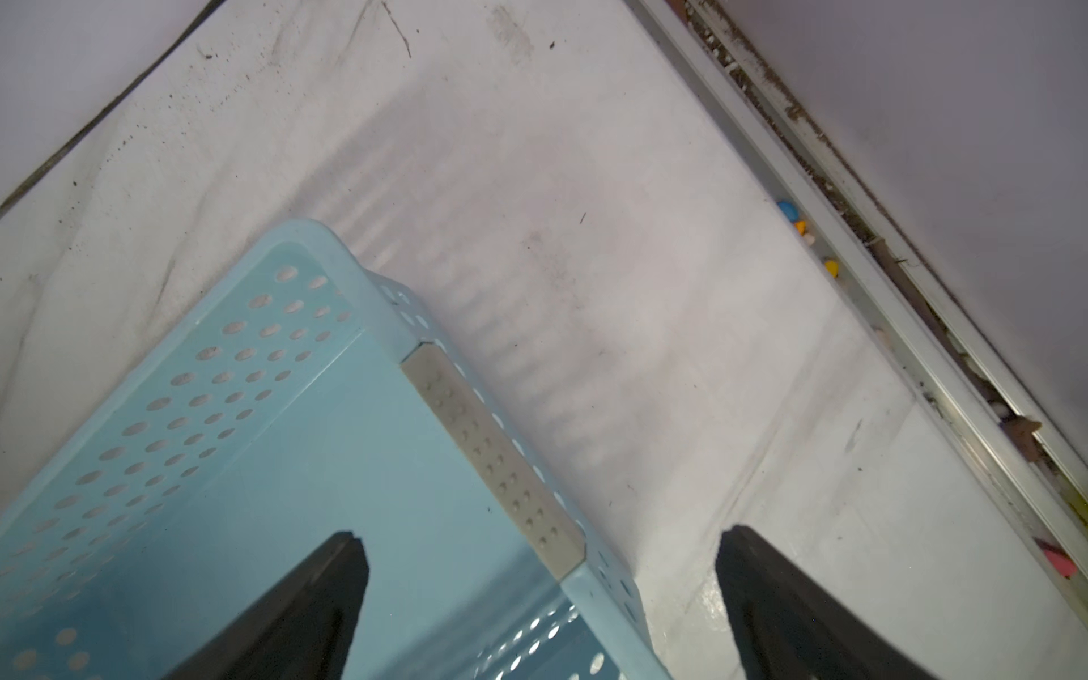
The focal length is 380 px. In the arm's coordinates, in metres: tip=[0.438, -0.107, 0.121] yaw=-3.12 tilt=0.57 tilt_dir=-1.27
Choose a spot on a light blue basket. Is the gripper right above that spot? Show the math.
Light blue basket: at (270, 437)
Spot straight below the gripper: (552, 516)
Offset right in the image ~ -0.176 m
Offset up in the image ~ 0.003 m
Image right, in the arm's axes = (cos(yaw), sin(yaw)) = (cos(-3.12), sin(-3.12)) = (-1.000, -0.022)
Image up, in the arm's axes = (-sin(yaw), cos(yaw)) = (0.022, -1.000)
Move = offset right * image right + offset up * image up = -0.176 * (-1.000, -0.022) + 0.003 * (0.022, -1.000) = (0.176, 0.001) m
Target = tip + move = (0.438, -0.107) + (0.176, 0.001) = (0.614, -0.106) m
Distance to move = sqrt(0.176**2 + 0.001**2) = 0.176 m
Lined up (within 0.02 m)? 0.176 >= 0.02, so no
